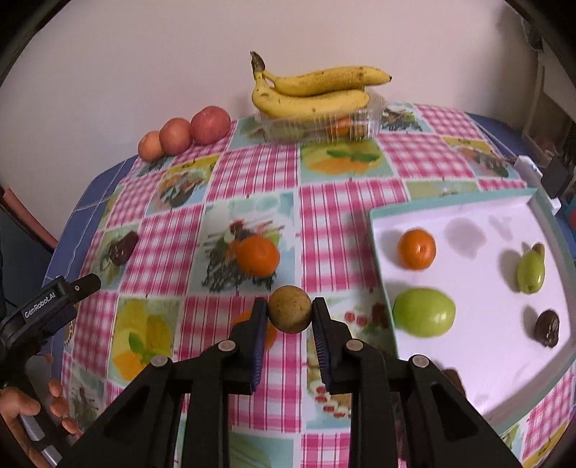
Query: Depth-wise, which is further back, the small brown round fruit at (290,314) or the point at (217,83)? Reply in plain English.
Result: Farther: the point at (217,83)
Query: Not the pixel distance, the real one: how far is the white tray at (464,212) from the point at (250,265)? Reply in plain English.
Result: Roughly 24.1 cm in a straight line.
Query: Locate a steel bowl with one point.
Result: There isn't a steel bowl in this view.
Query: Is there a green apple in this image?
Result: yes
